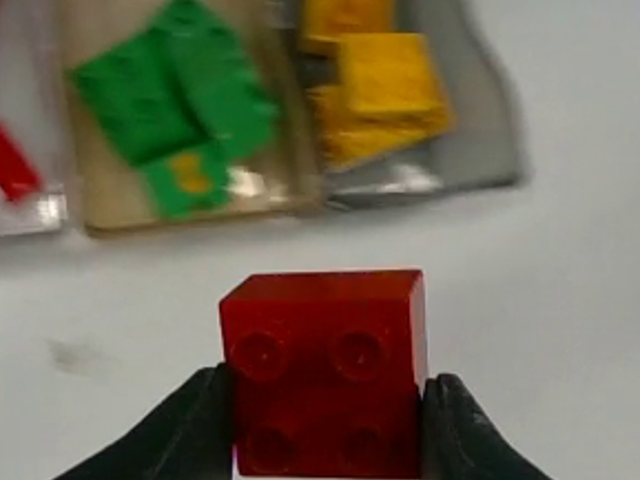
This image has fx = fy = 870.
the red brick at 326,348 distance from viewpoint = 13.5 cm
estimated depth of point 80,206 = 33.9 cm
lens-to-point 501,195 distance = 39.3 cm
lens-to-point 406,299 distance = 13.3 cm
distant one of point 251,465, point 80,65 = point 80,65
